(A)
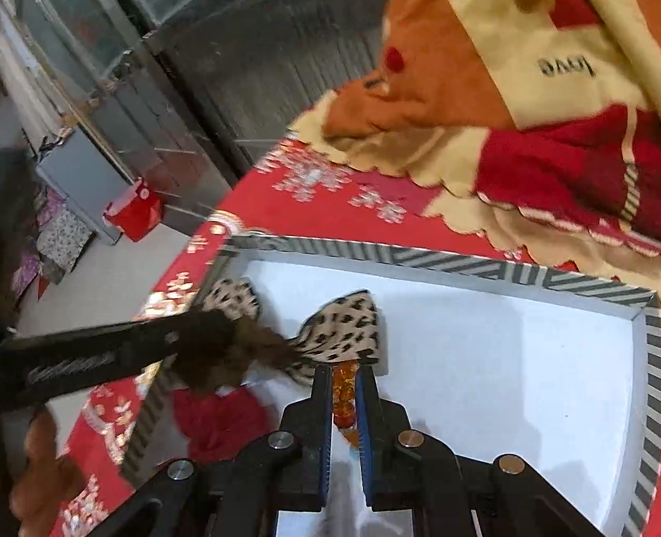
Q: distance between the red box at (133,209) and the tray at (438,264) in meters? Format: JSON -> {"result_m": 2.389}
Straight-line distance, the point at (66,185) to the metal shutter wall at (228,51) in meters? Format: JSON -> {"result_m": 2.168}
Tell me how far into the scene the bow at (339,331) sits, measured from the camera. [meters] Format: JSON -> {"result_m": 0.191}
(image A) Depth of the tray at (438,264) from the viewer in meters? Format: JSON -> {"result_m": 0.198}
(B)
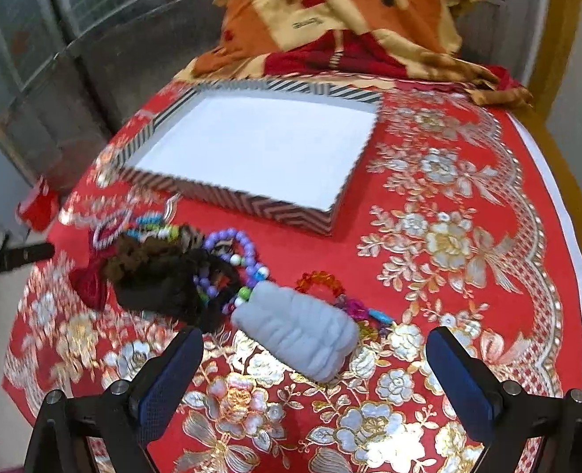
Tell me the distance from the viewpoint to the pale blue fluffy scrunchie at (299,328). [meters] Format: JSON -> {"result_m": 0.170}
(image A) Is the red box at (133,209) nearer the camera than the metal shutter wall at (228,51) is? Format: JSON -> {"result": false}
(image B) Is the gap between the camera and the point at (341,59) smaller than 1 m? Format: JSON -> {"result": true}
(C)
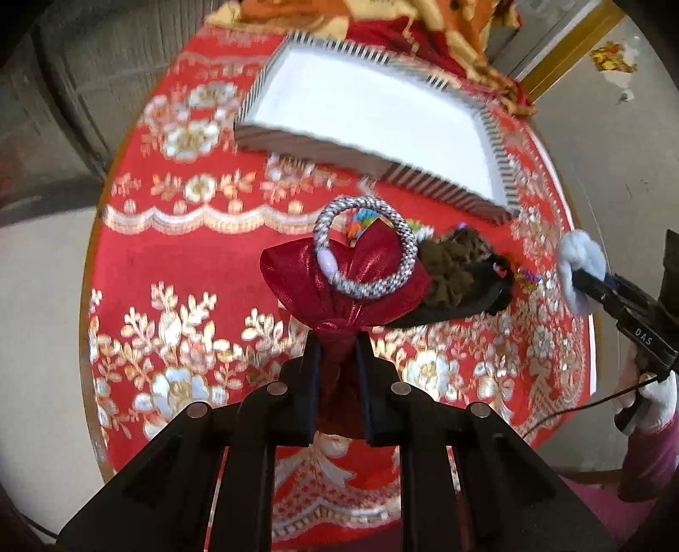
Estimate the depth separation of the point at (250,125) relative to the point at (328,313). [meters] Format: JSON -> {"result_m": 0.066}
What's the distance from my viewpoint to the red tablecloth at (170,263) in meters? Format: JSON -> {"result_m": 0.178}
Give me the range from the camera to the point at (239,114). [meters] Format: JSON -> {"result_m": 0.185}
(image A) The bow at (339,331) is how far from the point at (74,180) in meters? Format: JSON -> {"result_m": 2.754}
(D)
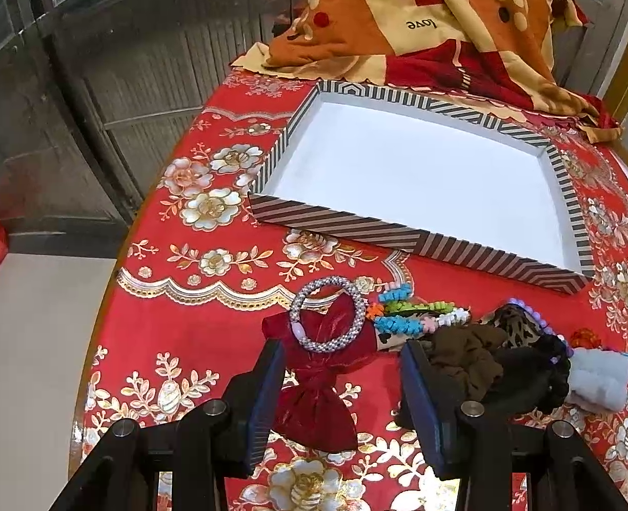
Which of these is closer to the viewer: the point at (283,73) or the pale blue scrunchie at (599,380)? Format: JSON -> {"result": "pale blue scrunchie at (599,380)"}
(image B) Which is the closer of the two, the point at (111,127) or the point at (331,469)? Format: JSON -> {"result": "point at (331,469)"}
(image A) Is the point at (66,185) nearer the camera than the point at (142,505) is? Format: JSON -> {"result": false}
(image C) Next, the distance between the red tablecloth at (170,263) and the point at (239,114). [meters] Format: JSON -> {"result_m": 0.140}
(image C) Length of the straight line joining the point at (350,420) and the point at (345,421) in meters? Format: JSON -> {"result_m": 0.003}
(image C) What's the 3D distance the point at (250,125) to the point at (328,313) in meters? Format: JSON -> {"result_m": 0.172}
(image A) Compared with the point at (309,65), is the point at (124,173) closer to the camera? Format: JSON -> {"result": false}
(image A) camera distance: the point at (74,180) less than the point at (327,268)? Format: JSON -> {"result": false}
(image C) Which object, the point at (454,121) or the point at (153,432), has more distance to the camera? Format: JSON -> {"result": "point at (454,121)"}
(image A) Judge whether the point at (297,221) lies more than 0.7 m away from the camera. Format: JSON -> {"result": false}
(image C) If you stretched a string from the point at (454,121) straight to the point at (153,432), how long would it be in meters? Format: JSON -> {"result_m": 0.521}
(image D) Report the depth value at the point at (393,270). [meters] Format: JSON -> {"result_m": 0.257}
